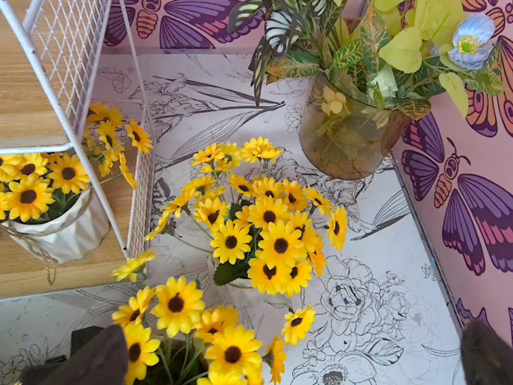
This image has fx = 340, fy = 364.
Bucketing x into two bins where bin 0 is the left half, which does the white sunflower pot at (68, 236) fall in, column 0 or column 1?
column 0
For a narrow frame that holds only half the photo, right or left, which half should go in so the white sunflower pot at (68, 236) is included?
left
